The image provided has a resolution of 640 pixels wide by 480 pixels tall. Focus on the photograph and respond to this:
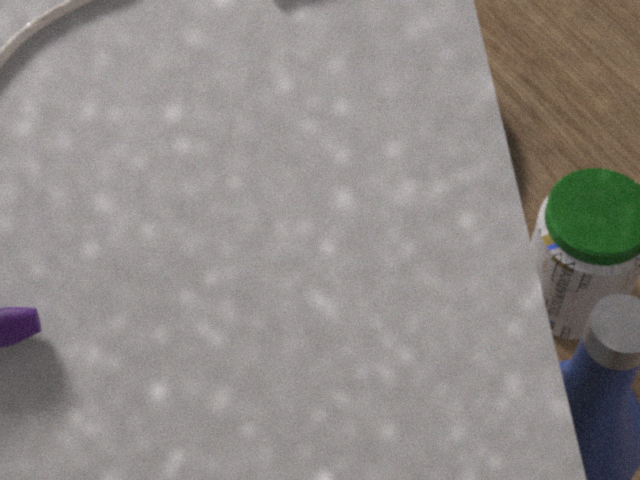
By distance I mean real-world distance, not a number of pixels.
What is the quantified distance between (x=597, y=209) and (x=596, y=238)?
0.93 inches

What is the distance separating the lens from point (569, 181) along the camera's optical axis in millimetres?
754

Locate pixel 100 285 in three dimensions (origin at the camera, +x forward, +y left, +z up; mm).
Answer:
(282, 57, -12)

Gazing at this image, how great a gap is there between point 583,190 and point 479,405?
51.2cm

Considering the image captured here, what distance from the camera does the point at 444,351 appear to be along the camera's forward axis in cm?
27.1

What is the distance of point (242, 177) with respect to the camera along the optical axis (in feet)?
0.985

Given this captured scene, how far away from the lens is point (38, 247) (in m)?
0.289

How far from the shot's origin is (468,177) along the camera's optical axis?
0.299 metres

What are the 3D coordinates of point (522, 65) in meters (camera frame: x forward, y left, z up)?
(0.968, -0.179, 0.154)

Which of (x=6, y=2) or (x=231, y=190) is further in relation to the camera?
(x=6, y=2)

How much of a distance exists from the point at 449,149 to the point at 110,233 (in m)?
0.096

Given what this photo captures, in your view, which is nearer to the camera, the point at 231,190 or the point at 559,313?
the point at 231,190

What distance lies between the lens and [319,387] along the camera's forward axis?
266 mm

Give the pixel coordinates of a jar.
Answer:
(586,245)

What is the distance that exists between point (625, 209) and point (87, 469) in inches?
21.88

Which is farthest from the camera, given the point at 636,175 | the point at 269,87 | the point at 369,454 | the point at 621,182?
the point at 636,175

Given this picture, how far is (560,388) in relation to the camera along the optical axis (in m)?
0.265

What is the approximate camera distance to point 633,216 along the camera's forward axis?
737mm
